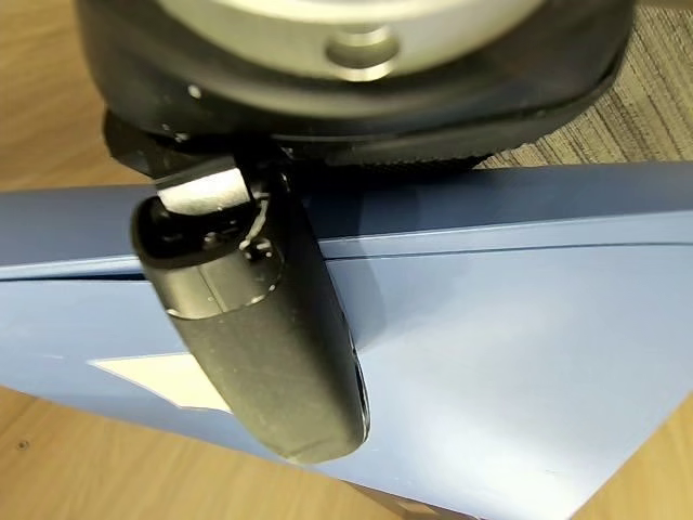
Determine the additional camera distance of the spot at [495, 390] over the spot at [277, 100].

Something like 7.1 cm.

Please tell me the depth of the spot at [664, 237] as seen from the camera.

Maybe 7.7 cm.

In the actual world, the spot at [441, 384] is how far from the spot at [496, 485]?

Looks like 9.8 cm.

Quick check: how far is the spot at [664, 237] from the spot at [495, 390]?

Straight line: 6.8 cm.

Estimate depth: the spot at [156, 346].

Roughly 12.2 cm from the viewpoint.

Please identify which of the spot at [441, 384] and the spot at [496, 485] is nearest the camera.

The spot at [441, 384] is closer to the camera.

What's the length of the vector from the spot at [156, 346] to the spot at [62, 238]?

roughly 4.7 cm

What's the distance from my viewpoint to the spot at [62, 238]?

Roughly 9.9 cm.

